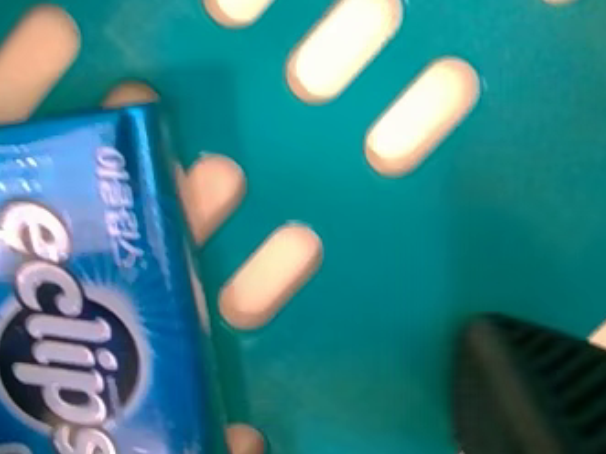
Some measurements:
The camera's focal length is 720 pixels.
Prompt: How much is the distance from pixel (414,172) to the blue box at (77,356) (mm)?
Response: About 63 millimeters.

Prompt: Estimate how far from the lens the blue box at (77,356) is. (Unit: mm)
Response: About 105 millimeters.

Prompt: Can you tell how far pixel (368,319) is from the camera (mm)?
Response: About 130 millimeters.

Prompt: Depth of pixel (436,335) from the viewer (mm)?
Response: About 132 millimeters.

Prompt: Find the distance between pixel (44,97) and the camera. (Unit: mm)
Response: About 118 millimeters.

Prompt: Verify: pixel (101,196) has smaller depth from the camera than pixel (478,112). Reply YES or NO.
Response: YES.

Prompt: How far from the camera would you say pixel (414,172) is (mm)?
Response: About 125 millimeters.

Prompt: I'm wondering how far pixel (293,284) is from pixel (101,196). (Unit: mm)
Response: About 41 millimeters.

